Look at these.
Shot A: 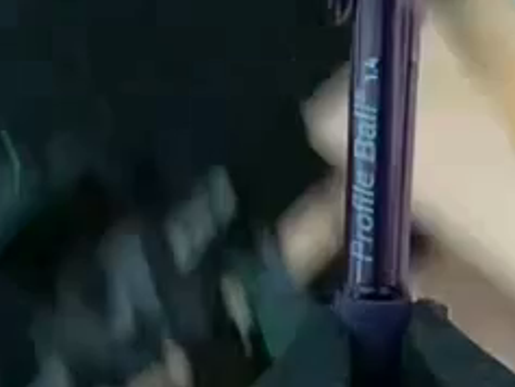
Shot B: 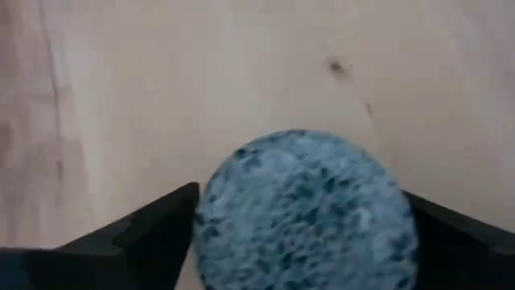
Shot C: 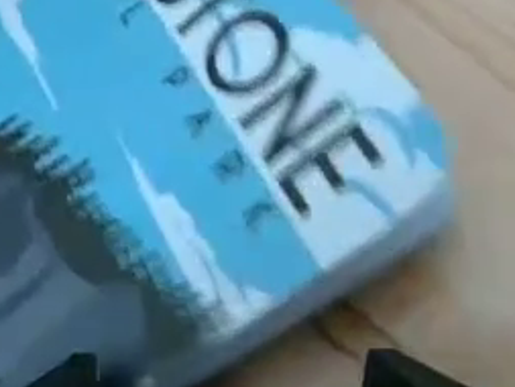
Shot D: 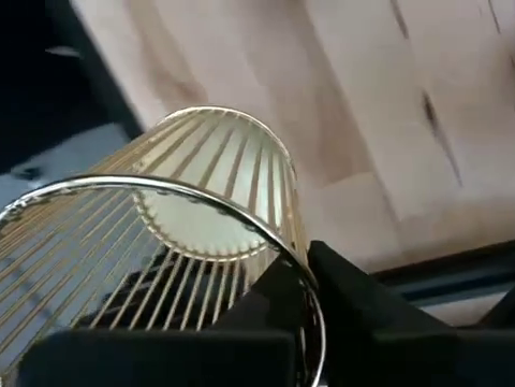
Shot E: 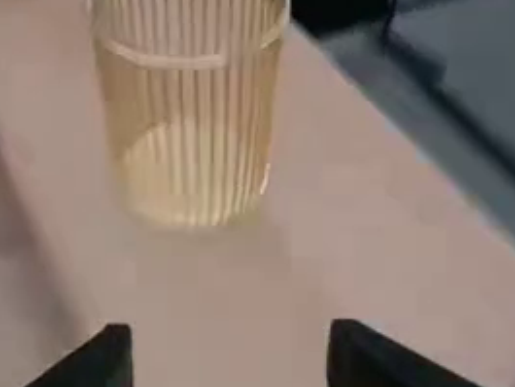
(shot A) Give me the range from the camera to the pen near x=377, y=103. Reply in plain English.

The range from the camera to the pen near x=377, y=103 is 3.6 inches.

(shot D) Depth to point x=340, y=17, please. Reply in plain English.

From the lens, point x=340, y=17 is about 7.9 inches away.

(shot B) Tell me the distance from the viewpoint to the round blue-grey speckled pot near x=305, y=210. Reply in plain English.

The round blue-grey speckled pot near x=305, y=210 sits 2.8 inches from the camera.

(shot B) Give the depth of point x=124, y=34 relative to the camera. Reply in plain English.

Looking through the camera, point x=124, y=34 is about 5.4 inches away.

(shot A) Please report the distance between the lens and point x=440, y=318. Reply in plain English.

From the lens, point x=440, y=318 is about 3.9 inches away.

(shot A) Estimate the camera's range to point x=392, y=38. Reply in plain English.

Point x=392, y=38 has a depth from the camera of 3.5 inches.

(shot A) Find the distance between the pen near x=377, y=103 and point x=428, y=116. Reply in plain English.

Measured point to point, the pen near x=377, y=103 and point x=428, y=116 are 13.5 inches apart.

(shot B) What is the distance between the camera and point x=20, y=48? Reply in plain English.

The z-distance from the camera to point x=20, y=48 is 5.6 inches.

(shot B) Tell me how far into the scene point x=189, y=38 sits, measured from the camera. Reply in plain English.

In camera coordinates, point x=189, y=38 has a depth of 5.2 inches.

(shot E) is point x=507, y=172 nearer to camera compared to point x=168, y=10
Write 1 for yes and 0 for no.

0

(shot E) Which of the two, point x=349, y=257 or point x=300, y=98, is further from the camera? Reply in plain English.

For point x=349, y=257 versus point x=300, y=98, the deeper object is point x=300, y=98.

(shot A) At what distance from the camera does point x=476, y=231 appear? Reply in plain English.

The photo places point x=476, y=231 at a depth of 11.9 inches.

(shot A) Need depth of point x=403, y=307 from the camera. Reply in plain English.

As far as I can tell, point x=403, y=307 is 3.8 inches from the camera.

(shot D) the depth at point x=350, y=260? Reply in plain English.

Point x=350, y=260 appears at a camera distance of 10.2 inches.

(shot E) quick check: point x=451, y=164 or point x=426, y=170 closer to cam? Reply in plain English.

Out of point x=451, y=164 and point x=426, y=170, closest to the camera is point x=426, y=170.

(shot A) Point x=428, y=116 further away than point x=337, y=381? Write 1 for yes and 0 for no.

1

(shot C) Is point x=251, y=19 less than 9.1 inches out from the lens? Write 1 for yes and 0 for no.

1

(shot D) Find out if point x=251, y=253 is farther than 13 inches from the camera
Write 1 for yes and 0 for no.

0

